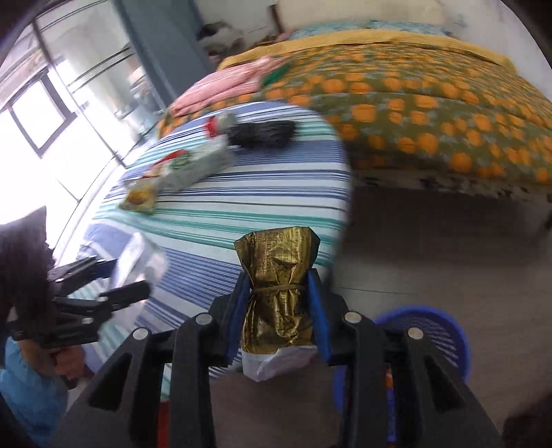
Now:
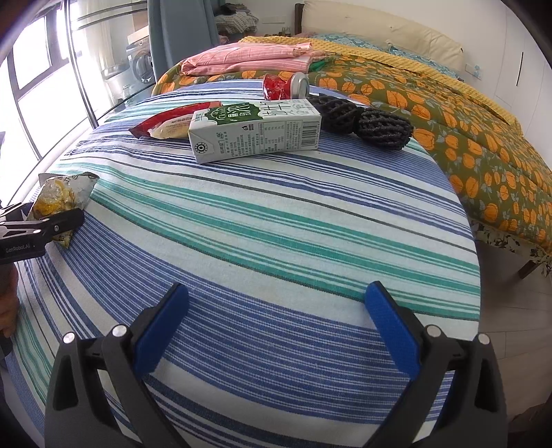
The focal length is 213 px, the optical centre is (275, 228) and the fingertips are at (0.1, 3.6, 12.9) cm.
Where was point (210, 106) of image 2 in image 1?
[176, 155]
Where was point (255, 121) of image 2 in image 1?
[192, 163]
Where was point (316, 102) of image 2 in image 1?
[229, 134]
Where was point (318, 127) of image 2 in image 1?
[228, 152]
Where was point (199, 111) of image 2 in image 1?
[168, 161]
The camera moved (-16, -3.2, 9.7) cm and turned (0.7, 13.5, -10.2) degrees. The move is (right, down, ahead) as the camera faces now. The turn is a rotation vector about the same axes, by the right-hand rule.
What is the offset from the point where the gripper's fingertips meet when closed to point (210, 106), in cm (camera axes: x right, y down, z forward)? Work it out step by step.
Match in image 1: (176, 155)
Lens distortion: too large to triangulate
Estimated depth ≈ 22.1 cm
Right of the camera ≈ -8.0 cm
Down from the camera ≈ -15.0 cm
From the fingertips = (right, down, depth) - fingertips = (-8.0, -15.0, 22.1) - (0.1, 3.6, 12.9) = (-8.1, -18.6, 9.2) cm
Between the fingers? no
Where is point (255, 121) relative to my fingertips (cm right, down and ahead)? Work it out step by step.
Match in image 1: (192, 163)
Lens distortion: too large to triangulate
Estimated depth ≈ 16.2 cm
Right of the camera ≈ -1.7 cm
Down from the camera ≈ -9.0 cm
From the fingertips = (right, down, depth) - fingertips = (-1.7, -9.0, 16.2) - (0.1, 3.6, 12.9) = (-1.8, -12.6, 3.3) cm
Between the fingers? no
